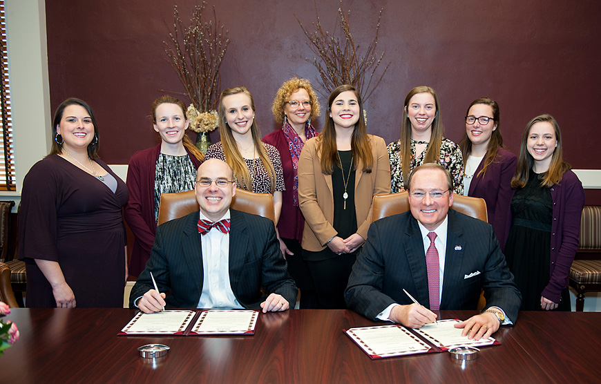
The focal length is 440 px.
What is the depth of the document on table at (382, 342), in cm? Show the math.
Edge pixels: (343, 330), (431, 348)
Physical size ≈ 30.5 cm
Apparent size = √((431 - 343)² + (348 - 330)²) = 90 px
Distance from the camera = focal length × physical size / apparent size = 440 × 30.5 / 90 = 149.1 cm
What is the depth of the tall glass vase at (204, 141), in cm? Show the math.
Edge pixels: (205, 132), (205, 154)
Physical size ≈ 20.0 cm
Apparent size = 154 - 132 = 22 px
Distance from the camera = focal length × physical size / apparent size = 440 × 20.0 / 22 = 400.0 cm
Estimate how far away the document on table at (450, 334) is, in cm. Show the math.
Edge pixels: (413, 329), (498, 344)
Physical size ≈ 30.3 cm
Apparent size = √((498 - 413)² + (344 - 329)²) = 86 px
Distance from the camera = focal length × physical size / apparent size = 440 × 30.3 / 86 = 155.0 cm
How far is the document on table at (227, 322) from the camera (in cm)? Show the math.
Edge pixels: (195, 322), (256, 322)
Physical size ≈ 23.0 cm
Apparent size = 256 - 195 = 61 px
Distance from the camera = focal length × physical size / apparent size = 440 × 23.0 / 61 = 165.9 cm
